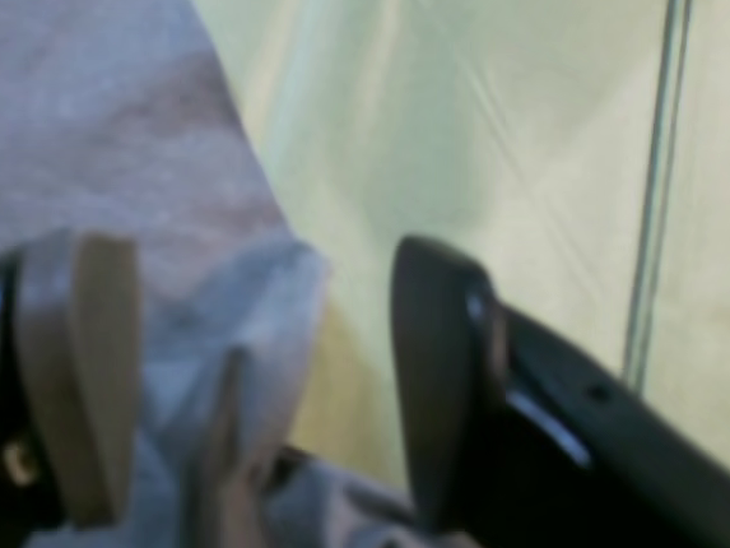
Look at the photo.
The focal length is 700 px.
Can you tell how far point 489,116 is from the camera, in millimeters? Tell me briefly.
258 mm from the camera.
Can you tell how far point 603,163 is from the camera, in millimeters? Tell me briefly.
263 mm from the camera.
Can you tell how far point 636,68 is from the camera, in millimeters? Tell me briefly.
283 mm from the camera.
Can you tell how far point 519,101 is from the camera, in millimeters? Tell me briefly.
264 mm from the camera.
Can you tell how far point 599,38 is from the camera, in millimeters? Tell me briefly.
284 mm from the camera.
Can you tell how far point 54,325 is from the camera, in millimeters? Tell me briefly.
77 mm from the camera.
